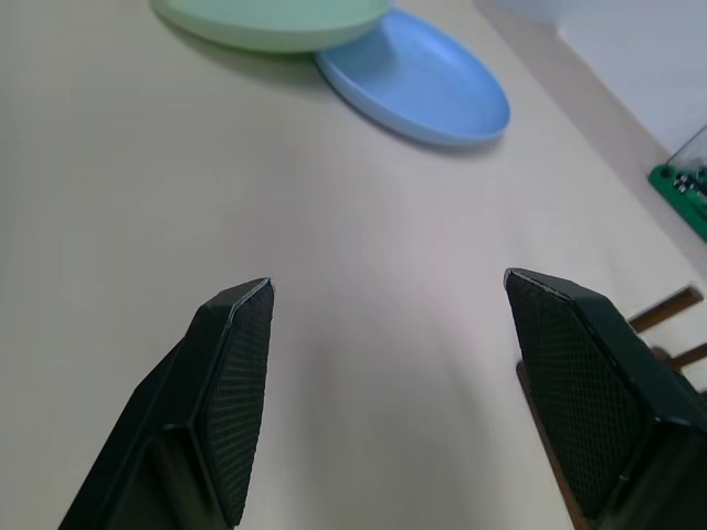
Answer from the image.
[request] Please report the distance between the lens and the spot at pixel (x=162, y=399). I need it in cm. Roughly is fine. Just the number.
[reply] 6
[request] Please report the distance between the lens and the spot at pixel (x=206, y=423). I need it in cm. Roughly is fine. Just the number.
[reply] 6
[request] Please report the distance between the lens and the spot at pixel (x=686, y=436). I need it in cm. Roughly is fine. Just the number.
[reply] 5
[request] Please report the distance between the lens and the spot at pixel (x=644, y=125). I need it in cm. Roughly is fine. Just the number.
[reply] 62
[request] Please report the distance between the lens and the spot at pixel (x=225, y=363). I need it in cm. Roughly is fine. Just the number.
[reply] 7
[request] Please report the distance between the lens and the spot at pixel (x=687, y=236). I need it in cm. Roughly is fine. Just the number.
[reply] 46
